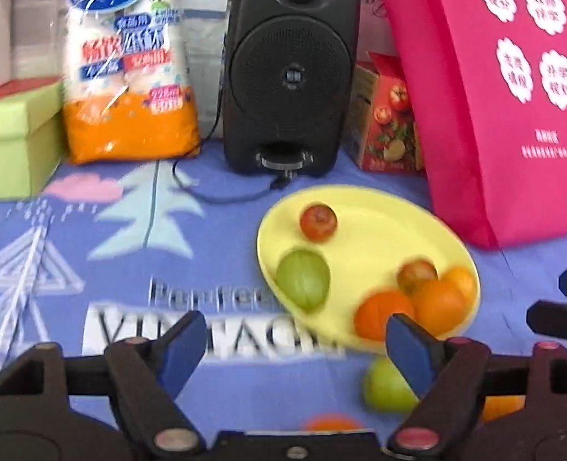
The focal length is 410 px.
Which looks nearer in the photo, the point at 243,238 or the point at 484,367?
the point at 484,367

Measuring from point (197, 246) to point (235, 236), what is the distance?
35 millimetres

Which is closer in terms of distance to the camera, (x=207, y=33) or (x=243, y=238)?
(x=243, y=238)

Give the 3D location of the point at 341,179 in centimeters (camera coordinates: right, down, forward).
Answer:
(6.2, -5.5, 43.8)

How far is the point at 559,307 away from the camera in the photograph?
0.541ft

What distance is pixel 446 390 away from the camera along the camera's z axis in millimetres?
74

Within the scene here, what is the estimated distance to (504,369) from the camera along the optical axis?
0.275ft

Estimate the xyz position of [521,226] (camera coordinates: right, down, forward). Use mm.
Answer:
(238, -3, 363)

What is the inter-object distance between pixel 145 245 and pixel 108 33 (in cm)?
22.1

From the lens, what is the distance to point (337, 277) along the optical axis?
315 millimetres

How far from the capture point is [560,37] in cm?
38.9

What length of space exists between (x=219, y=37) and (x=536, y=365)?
0.482 metres

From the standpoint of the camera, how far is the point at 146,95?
0.384 m

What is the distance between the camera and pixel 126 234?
1.047 ft

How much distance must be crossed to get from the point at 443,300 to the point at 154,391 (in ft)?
0.757

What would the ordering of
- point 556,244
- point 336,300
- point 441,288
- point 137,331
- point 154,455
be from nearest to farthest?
point 154,455 < point 137,331 < point 441,288 < point 336,300 < point 556,244

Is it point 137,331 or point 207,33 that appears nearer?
point 137,331

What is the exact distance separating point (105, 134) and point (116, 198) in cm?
7.4

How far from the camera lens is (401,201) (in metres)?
0.381

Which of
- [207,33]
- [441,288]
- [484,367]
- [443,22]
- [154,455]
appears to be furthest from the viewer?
[207,33]

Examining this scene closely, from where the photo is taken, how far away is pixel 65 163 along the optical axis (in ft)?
1.281

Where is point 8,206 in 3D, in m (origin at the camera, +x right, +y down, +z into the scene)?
(-0.256, -0.021, 0.320)

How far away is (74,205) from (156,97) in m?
0.137
